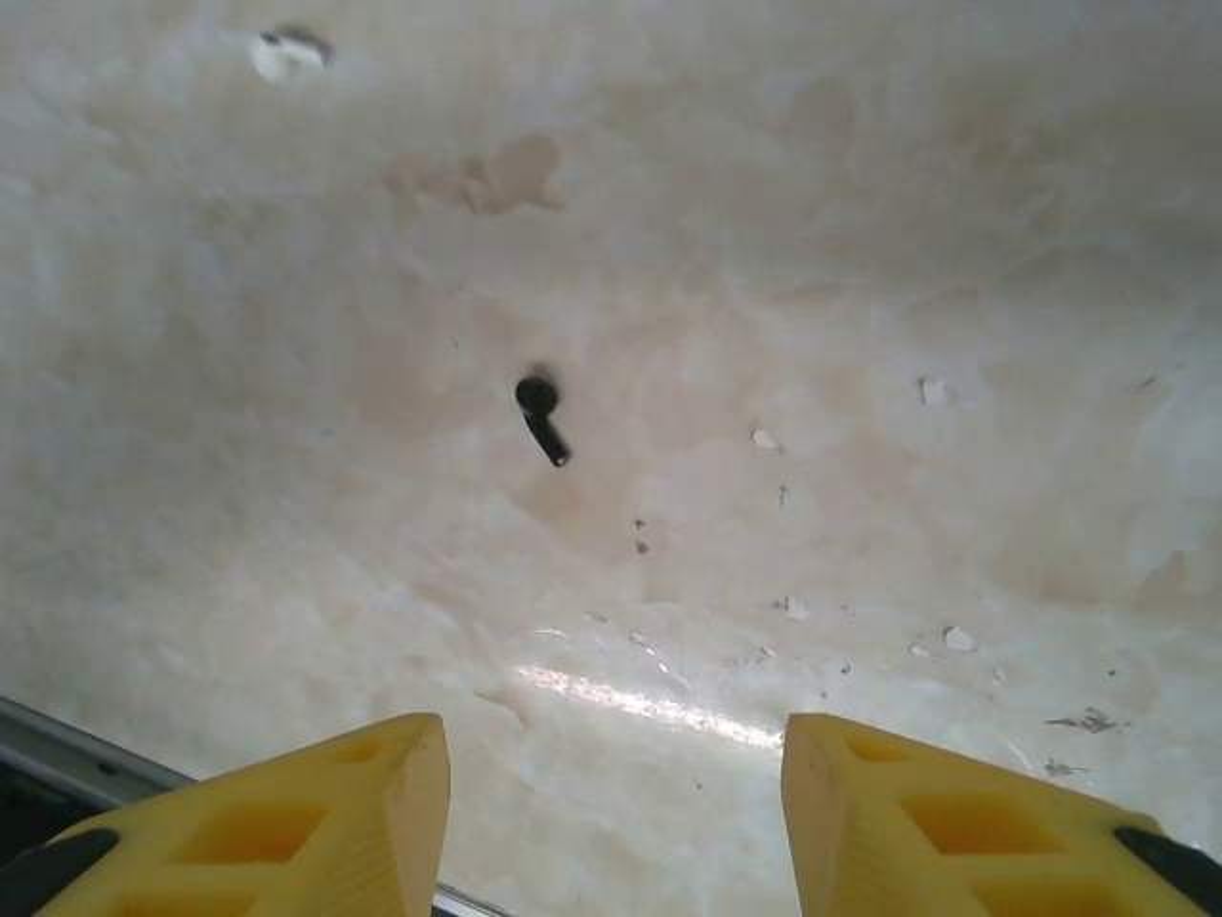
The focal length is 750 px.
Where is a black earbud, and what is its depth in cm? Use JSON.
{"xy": [537, 396], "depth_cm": 26.4}
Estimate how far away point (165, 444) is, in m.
0.347
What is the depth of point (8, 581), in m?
0.404
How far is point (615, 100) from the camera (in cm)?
24.9
